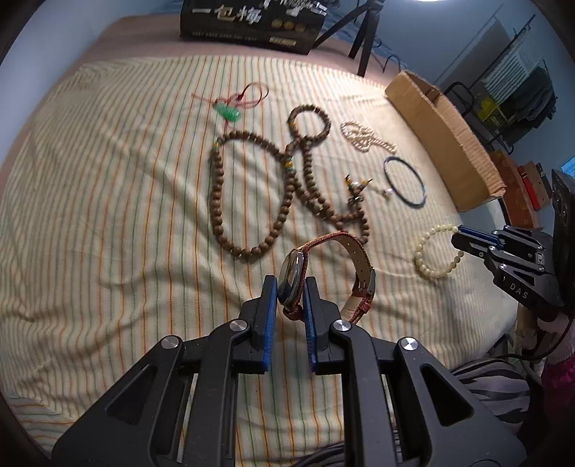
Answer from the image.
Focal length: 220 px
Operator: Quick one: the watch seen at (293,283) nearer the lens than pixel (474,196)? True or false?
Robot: True.
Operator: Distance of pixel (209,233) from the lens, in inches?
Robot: 5.8in.
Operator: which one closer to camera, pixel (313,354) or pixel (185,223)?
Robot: Pixel (313,354).
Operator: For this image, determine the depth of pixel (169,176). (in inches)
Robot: 5.9in.
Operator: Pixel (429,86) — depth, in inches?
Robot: 12.7in.
